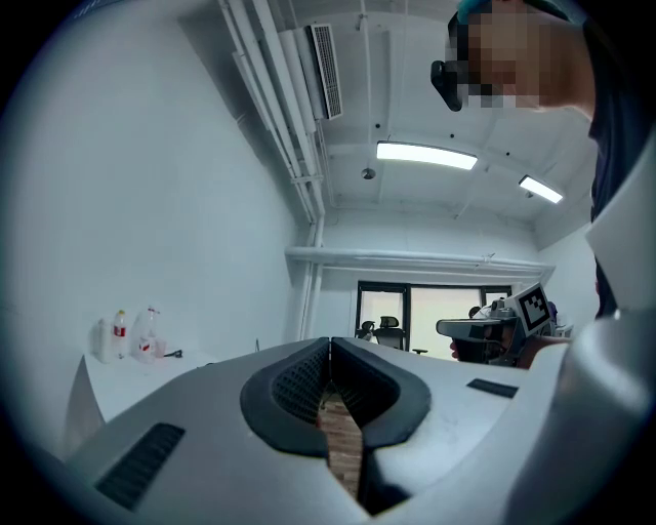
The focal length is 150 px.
Operator: Camera-to-point at 297,315 range? Answer in a sentence.
Robot: From the look of it, the point at 297,315 is 8 ft from the camera.
Operator: How far into the scene is the point at 349,212, counting from the camera? Answer in a sentence.
Robot: The distance between the lens and the point at 349,212 is 10 ft.
Operator: Is it the point at 375,189 or the point at 231,316 that's farther from the camera? Answer in a sentence.
Robot: Of the two, the point at 375,189 and the point at 231,316, the farther is the point at 375,189.
Operator: Between the point at 274,162 and the point at 436,313, which is further from where the shot was taken? Answer in a sentence.
Robot: For the point at 436,313 versus the point at 274,162, the deeper object is the point at 436,313.
Operator: Could you check if the point at 295,167 is closer to the camera than 10 ft? Reply YES or NO.
Robot: YES
Operator: Find the real distance, not the image one, between the point at 349,212 and the point at 297,315. Answer in a sentence.
Robot: The Euclidean distance from the point at 349,212 to the point at 297,315 measures 7 ft.
